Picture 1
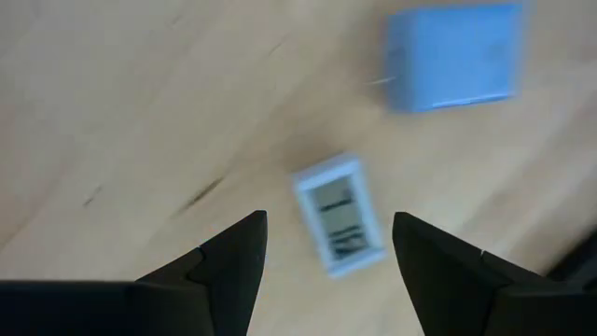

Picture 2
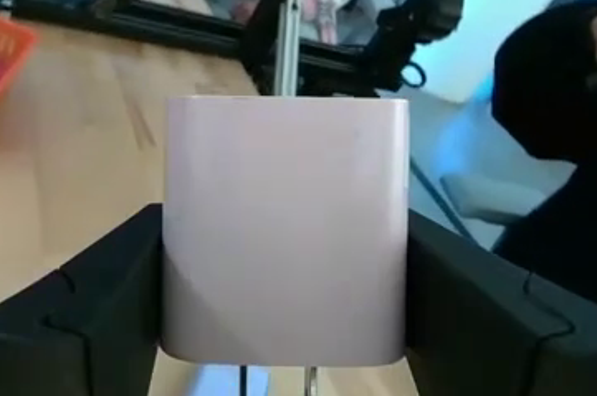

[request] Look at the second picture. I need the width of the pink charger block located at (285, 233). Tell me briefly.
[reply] It measures about 1.6 inches.
